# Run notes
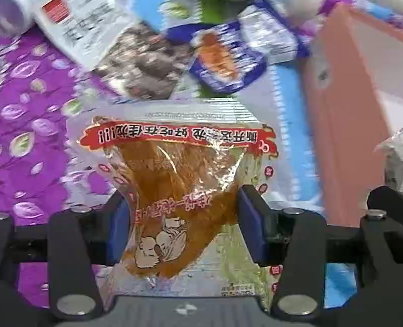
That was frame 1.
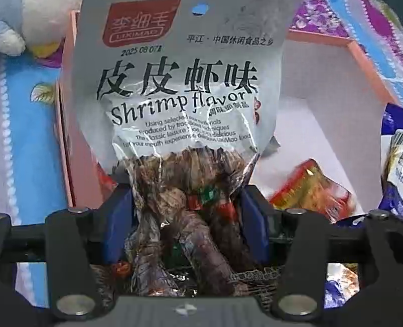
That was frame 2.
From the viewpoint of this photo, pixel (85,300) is 6 cm away.
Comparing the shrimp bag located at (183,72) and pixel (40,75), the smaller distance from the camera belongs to the shrimp bag located at (183,72).
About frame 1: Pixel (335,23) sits 45 cm from the camera.
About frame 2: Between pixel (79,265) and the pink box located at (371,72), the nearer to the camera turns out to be pixel (79,265).
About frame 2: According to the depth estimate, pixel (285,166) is 43 cm from the camera.
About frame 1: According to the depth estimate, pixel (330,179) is 41 cm from the camera.
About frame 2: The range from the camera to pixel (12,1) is 30 cm.
